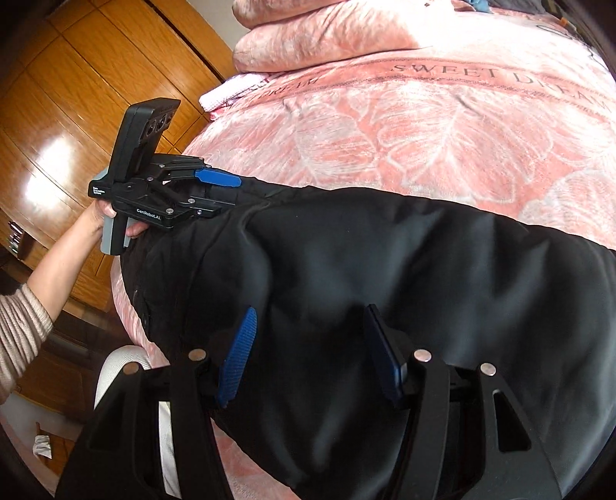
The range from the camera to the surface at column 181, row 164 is 0.241 metres.
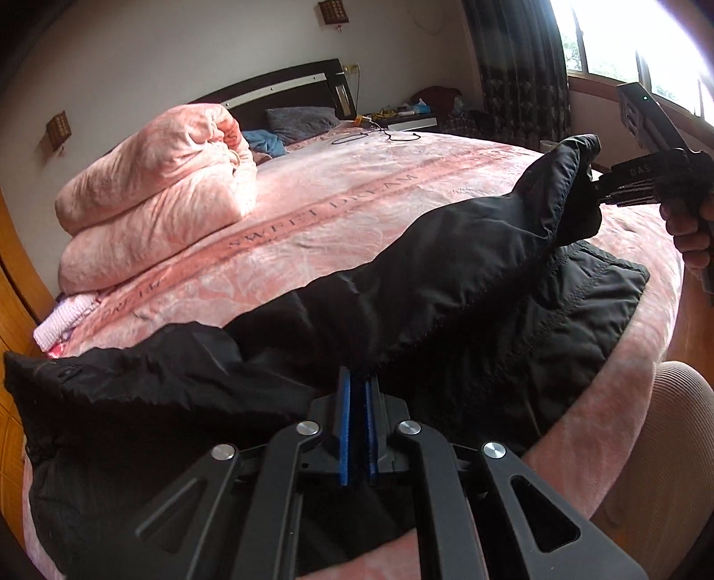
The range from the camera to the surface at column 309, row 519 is 0.132 metres.
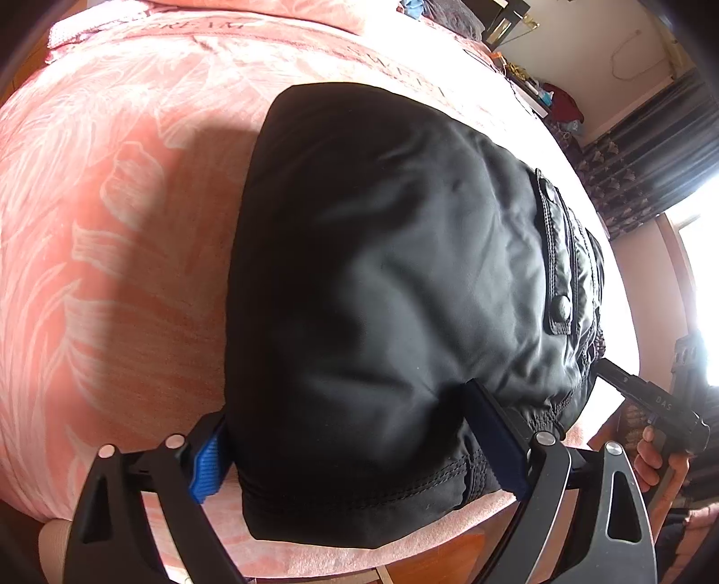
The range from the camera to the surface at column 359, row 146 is 0.104 metres.
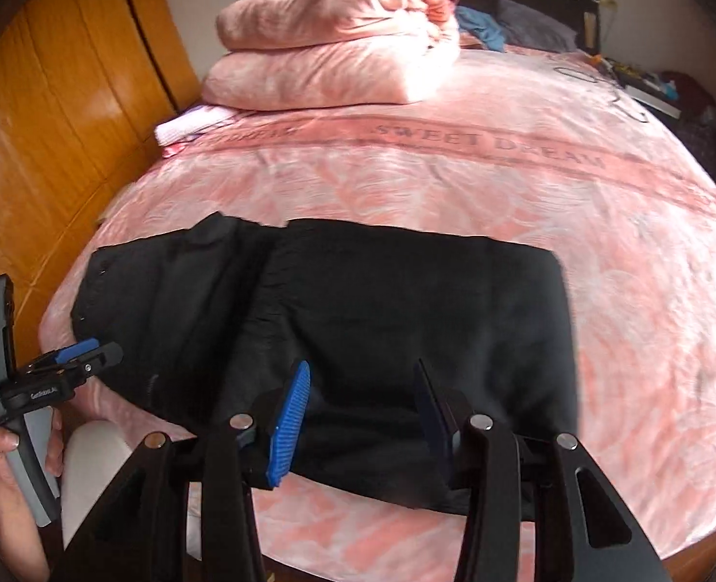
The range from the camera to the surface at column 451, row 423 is 0.078 metres.
